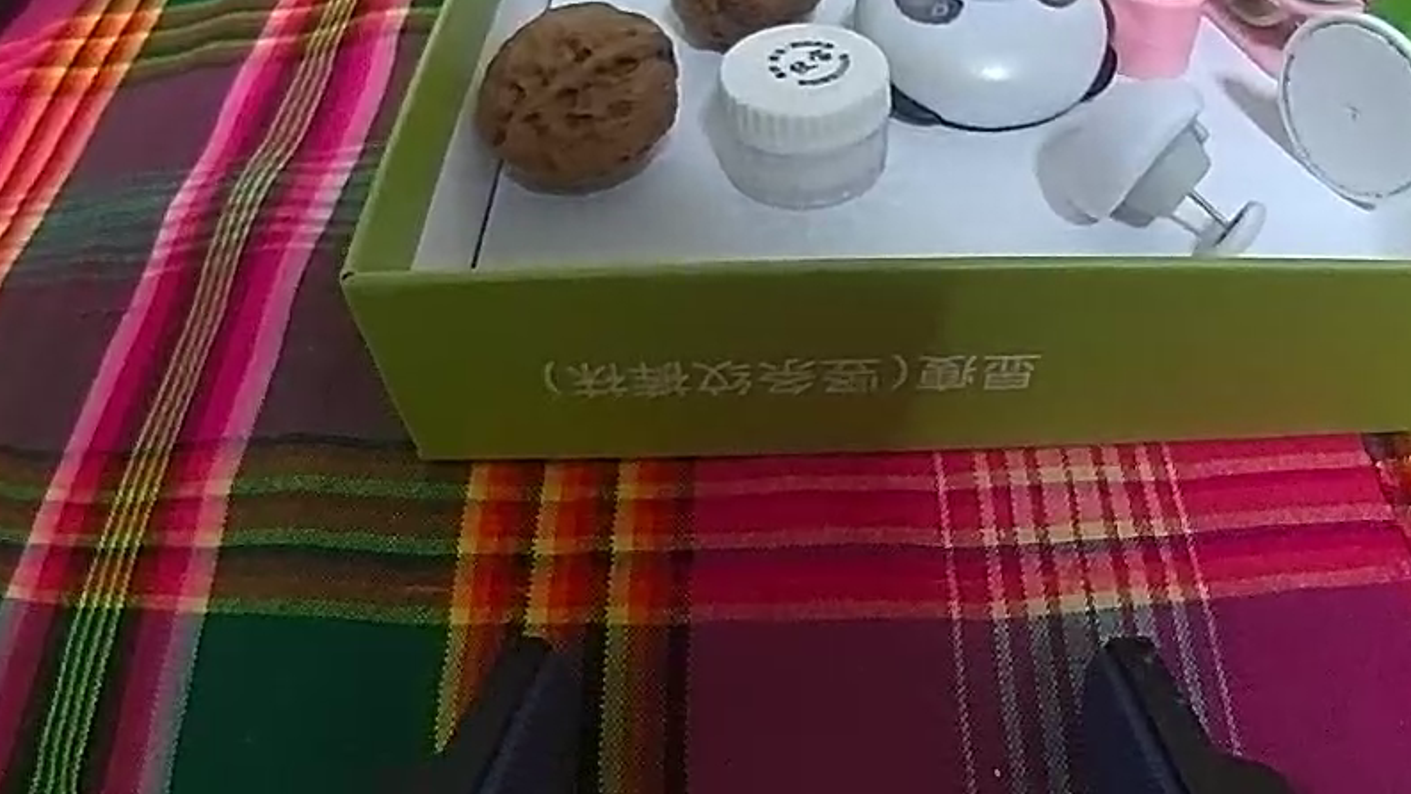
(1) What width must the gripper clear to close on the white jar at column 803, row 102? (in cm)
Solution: about 2.7 centimetres
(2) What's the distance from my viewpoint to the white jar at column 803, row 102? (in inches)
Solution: about 6.3 inches
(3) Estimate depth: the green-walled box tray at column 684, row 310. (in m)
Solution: about 0.121 metres
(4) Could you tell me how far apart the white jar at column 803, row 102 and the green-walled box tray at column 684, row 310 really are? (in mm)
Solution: about 53 millimetres
